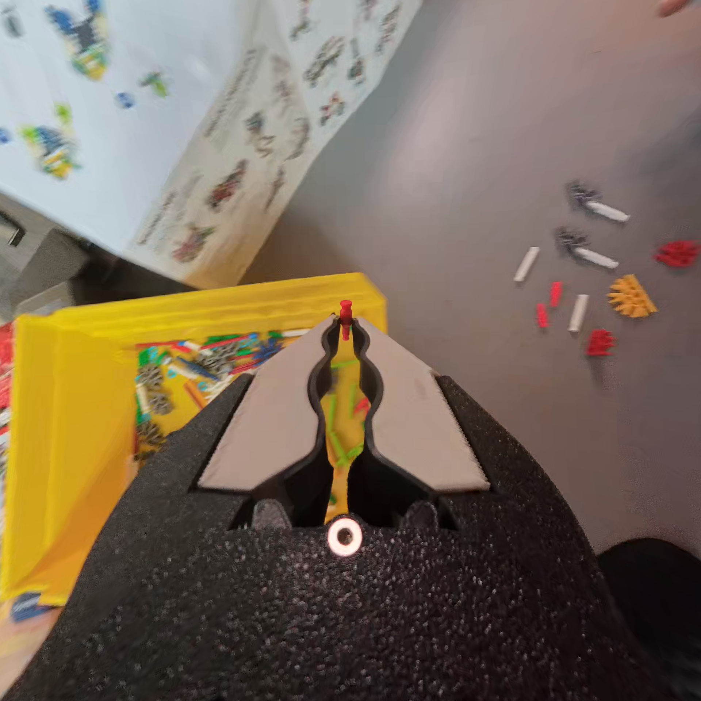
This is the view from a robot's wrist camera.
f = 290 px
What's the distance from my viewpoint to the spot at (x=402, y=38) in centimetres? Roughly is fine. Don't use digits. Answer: thirty-one centimetres
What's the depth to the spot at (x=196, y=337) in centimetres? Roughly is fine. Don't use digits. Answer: thirty-two centimetres
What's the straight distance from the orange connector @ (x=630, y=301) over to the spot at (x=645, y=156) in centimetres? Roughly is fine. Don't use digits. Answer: fourteen centimetres
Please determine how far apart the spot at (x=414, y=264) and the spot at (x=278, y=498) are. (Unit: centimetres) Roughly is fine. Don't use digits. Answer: twenty-seven centimetres
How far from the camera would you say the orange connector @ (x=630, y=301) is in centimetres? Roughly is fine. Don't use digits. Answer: twenty-five centimetres
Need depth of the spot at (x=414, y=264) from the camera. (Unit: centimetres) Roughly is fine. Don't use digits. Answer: twenty-nine centimetres
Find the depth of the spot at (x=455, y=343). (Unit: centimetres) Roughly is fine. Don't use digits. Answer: twenty-eight centimetres
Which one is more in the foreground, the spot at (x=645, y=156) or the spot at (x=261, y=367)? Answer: the spot at (x=261, y=367)
